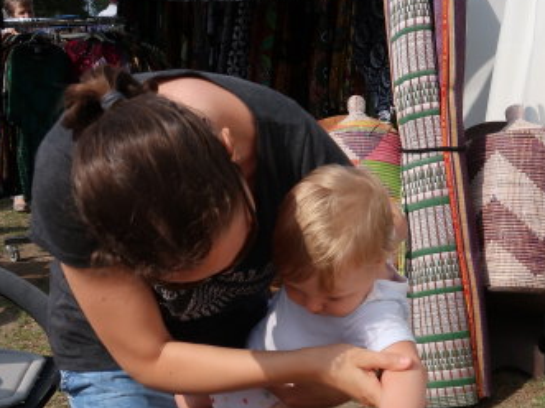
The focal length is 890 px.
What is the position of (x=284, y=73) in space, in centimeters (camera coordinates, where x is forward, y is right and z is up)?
(511, 7, 74)

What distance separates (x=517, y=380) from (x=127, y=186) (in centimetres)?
313

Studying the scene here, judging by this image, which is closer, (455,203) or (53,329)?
(53,329)

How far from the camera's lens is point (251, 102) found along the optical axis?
1664 millimetres

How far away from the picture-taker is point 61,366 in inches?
71.8

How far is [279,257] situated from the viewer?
161 cm

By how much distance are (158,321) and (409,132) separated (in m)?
2.38

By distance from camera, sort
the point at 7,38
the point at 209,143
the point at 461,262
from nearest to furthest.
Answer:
the point at 209,143 → the point at 461,262 → the point at 7,38

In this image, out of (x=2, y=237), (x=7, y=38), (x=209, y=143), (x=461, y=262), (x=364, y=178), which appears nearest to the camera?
(x=209, y=143)

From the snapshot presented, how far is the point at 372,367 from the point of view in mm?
1516

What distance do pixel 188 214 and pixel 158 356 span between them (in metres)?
0.38

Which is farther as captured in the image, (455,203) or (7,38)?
(7,38)

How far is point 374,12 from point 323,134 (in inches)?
126

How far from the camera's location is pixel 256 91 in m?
1.71

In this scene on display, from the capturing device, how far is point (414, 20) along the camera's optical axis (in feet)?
12.3

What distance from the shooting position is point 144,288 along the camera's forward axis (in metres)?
1.50

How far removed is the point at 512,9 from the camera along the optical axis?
4.35m

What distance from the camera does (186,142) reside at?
128cm

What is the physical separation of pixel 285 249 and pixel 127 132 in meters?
0.42

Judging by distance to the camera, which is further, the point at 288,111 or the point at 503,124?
the point at 503,124

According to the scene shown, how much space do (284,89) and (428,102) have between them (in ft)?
5.25

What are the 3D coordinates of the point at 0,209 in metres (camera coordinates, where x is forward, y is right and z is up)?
(8.45, -2.51, -0.06)

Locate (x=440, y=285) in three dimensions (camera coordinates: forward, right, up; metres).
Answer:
(3.67, 0.70, -0.34)
